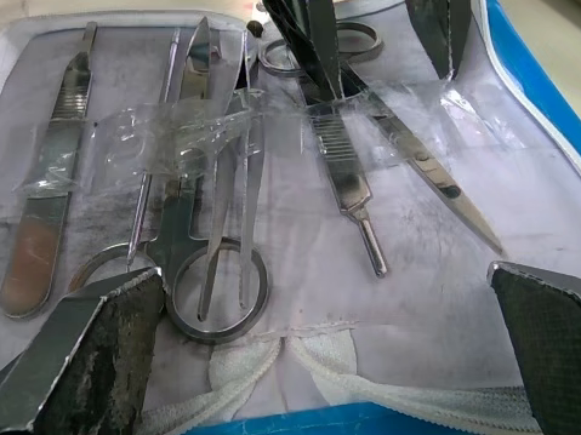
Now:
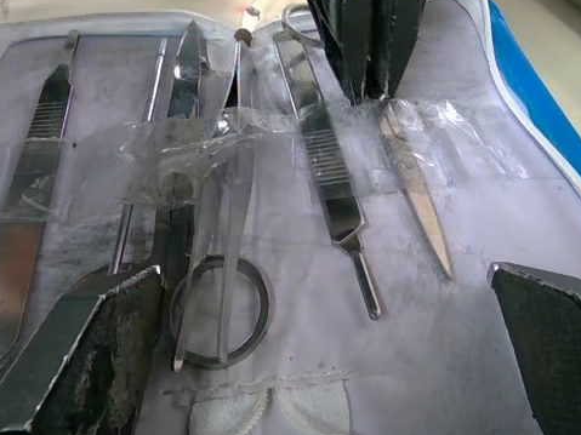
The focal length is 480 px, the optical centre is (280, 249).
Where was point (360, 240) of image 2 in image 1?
[365, 209]
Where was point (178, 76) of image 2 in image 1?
[190, 68]
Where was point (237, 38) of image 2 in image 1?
[248, 29]
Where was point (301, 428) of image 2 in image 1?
[312, 369]
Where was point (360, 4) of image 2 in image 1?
moved
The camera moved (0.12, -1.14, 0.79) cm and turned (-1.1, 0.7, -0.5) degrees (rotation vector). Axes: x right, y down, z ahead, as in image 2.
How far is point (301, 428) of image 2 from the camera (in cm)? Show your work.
Same point in image 1: (312, 369)
Lens distortion: small
Corrected for the turn = (312, 369) rotated by (1.1, -0.7, 0.5) degrees = (305, 359)
Shift in y = 359 − 428 = -69 px
Pixels from centre = 359 − 249 = 110 px
Depth = (focal length × move down − pixels from centre × move ahead) ÷ shift = (480 × (-1.14) − 110 × 0.79) ÷ (-69) = (-547.2 − 86.9) ÷ (-69) = -634.1 ÷ (-69) = 9.2 cm
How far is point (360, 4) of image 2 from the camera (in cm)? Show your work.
Same point in image 1: it moved, so can't triangulate
Depth ≈ 11.7 cm
